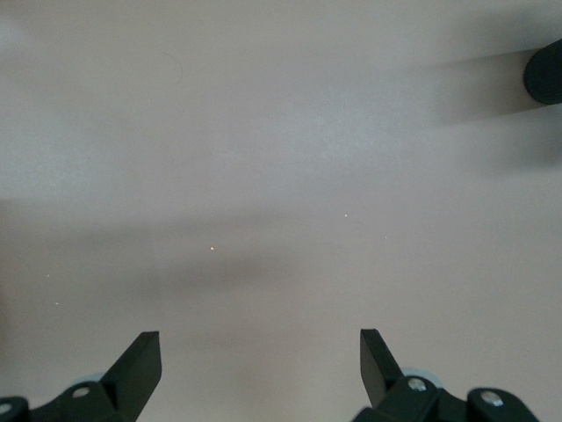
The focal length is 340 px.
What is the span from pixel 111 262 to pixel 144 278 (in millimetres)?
66

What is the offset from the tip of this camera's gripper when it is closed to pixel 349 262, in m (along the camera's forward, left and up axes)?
(0.447, -0.129, -0.030)

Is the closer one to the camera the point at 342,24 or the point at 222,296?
the point at 342,24

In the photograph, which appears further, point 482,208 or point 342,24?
point 482,208

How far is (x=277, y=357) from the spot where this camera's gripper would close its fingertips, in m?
0.52

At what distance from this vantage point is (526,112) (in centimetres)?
56.9

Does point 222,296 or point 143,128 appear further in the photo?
point 222,296

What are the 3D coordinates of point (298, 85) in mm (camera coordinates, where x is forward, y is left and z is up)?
(572, -25, 213)

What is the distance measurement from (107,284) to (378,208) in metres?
0.51

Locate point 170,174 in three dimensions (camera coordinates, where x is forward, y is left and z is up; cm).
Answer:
(59.7, 19.8, 6.7)

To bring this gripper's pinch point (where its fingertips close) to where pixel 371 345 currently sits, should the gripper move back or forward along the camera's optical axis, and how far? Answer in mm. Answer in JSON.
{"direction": "back", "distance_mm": 21}

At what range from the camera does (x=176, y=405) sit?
0.66 m

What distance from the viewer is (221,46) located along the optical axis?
1.857 ft

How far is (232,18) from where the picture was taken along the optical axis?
56.0cm

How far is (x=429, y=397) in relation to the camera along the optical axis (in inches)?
3.90

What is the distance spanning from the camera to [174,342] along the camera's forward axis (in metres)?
0.64

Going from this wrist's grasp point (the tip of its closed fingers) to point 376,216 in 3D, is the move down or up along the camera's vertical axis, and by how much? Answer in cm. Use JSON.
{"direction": "up", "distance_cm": 5.2}

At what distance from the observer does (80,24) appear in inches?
22.28

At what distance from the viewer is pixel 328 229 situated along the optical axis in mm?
604

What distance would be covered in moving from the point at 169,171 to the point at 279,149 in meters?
0.20

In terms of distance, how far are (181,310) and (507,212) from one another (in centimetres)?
61.4

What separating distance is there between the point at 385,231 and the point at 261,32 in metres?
0.40

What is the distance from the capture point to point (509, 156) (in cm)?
57.9

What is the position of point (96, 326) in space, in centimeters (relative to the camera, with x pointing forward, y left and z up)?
(63.9, 35.5, -21.7)

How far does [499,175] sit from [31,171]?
82.5 cm
